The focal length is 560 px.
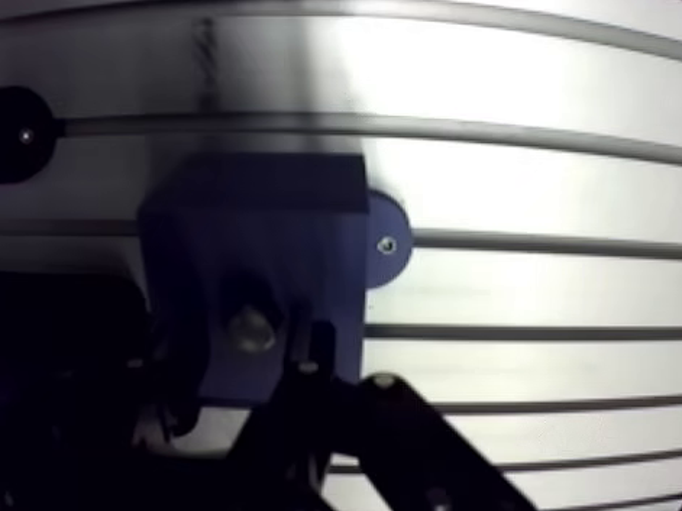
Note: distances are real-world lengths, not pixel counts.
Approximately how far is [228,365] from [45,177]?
0.440ft

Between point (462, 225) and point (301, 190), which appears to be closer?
point (301, 190)

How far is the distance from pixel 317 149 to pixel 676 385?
0.826 ft

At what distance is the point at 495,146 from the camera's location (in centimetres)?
22.8

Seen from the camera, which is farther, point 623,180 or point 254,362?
point 623,180

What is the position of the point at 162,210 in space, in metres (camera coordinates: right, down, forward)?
(-0.056, -0.014, 0.169)

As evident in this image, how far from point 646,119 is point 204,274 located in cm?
19.9

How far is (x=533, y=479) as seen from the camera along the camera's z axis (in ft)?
1.045

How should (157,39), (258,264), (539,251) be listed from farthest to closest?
(539,251) > (157,39) > (258,264)

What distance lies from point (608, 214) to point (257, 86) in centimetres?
16.9

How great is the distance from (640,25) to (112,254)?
26.6cm

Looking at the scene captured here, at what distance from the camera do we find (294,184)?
0.628 feet

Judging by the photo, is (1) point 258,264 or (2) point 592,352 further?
(2) point 592,352

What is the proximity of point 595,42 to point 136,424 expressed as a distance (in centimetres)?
22.2

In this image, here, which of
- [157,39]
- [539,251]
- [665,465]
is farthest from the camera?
[665,465]

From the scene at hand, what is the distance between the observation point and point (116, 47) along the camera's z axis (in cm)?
21.0

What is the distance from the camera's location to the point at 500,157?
0.755 feet

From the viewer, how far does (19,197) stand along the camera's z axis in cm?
23.9

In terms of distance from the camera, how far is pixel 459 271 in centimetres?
25.4

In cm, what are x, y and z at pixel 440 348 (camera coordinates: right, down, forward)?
(5.0, 4.6, 27.3)

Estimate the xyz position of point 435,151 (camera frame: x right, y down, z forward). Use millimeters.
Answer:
(40, -44, 230)

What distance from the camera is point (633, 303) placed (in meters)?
0.260

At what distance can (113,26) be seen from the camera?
20.6 centimetres
